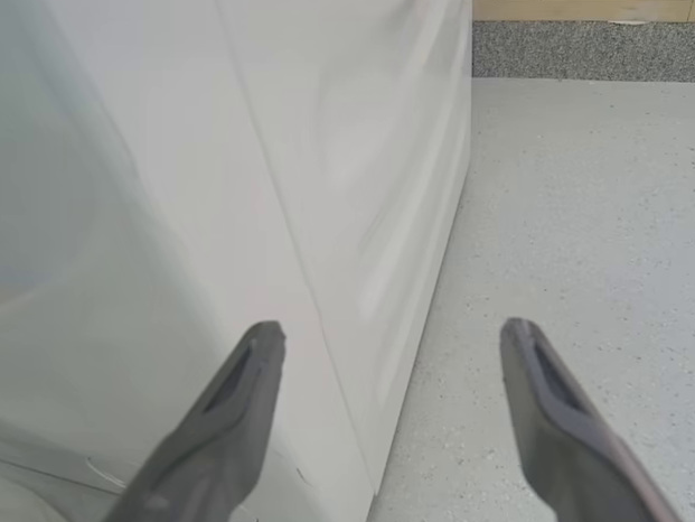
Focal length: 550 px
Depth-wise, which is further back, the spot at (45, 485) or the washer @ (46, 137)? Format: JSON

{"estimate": "spot at (45, 485)"}

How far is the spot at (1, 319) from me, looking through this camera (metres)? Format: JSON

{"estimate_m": 0.208}

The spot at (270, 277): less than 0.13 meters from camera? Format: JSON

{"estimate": false}

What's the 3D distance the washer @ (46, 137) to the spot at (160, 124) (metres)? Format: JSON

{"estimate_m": 0.024}

